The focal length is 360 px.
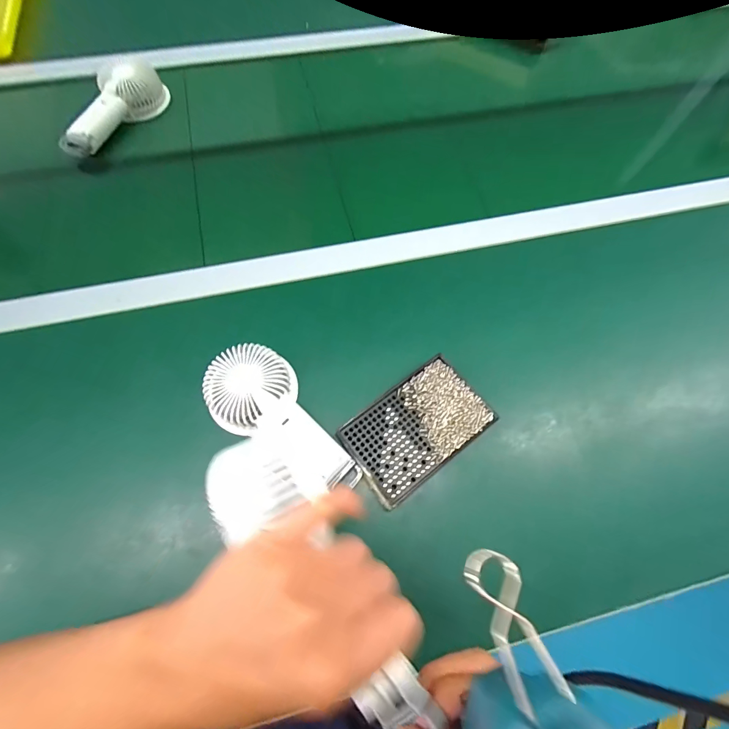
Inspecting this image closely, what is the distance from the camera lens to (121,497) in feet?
2.46

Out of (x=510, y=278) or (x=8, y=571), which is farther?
(x=8, y=571)

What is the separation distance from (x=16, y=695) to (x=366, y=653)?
0.17 m

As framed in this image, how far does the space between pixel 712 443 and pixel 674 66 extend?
0.97m

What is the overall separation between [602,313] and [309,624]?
1.689ft

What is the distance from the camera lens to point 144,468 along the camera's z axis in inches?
27.93

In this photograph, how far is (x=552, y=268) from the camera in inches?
20.09

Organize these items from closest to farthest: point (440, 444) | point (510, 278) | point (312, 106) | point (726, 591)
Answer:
point (440, 444)
point (510, 278)
point (312, 106)
point (726, 591)

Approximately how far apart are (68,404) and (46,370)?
12.9 centimetres

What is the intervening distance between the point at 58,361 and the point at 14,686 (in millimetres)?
378

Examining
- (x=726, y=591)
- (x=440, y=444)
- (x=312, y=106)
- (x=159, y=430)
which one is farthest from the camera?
(x=726, y=591)

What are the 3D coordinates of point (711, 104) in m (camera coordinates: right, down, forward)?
(1.408, -1.056, 1.475)

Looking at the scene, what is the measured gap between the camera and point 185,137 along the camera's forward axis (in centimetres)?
58.2

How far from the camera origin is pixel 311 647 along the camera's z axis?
0.16 meters

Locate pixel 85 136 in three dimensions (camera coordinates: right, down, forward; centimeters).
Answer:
(-38.4, -31.3, 50.0)

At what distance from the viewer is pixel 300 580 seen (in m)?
0.17

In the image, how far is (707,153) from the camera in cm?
159.0

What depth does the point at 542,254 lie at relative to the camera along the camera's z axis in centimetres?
50.9

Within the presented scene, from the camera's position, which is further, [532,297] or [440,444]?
[532,297]

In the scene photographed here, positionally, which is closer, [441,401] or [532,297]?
[441,401]

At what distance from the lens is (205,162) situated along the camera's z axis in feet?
1.63

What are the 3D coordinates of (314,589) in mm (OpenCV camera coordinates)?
(-23, 103, 167)

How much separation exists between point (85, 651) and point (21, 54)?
100.4 centimetres
